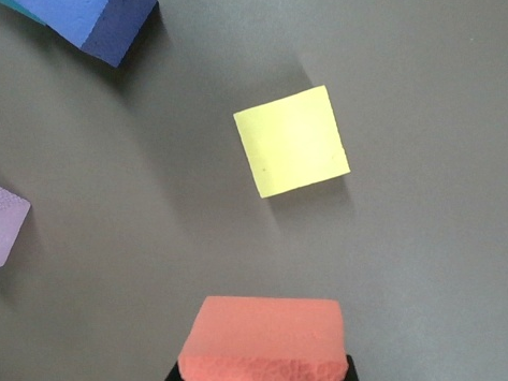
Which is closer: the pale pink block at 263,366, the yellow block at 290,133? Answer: pale pink block
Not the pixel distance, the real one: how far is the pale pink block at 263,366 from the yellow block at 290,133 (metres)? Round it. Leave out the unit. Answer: 0.18
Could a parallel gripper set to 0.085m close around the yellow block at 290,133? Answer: yes
